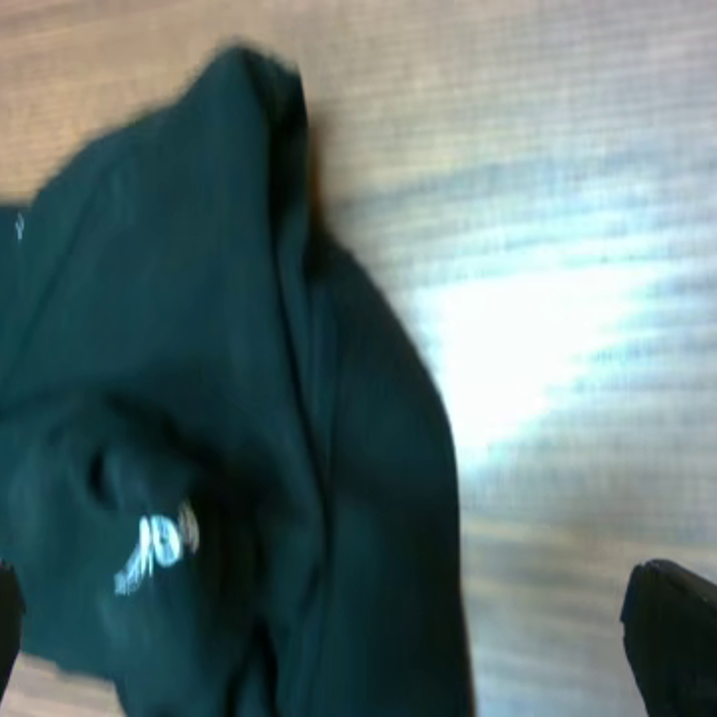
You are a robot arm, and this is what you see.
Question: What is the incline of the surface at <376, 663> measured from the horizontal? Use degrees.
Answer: 30°

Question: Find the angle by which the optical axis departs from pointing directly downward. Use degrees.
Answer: 16°

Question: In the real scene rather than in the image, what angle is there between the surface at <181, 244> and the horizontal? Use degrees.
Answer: 9°

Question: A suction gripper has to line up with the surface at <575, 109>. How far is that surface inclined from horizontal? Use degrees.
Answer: 0°

